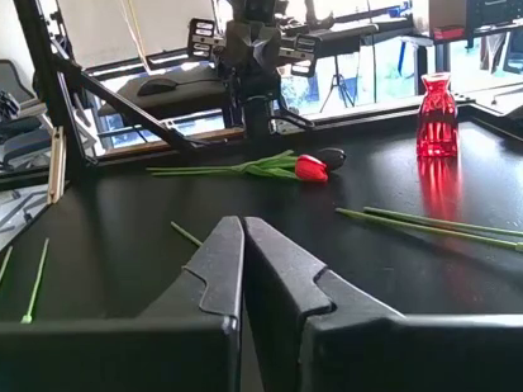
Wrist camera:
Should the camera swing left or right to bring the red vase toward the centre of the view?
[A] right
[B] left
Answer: A
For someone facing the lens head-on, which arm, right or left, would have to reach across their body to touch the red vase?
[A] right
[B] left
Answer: A
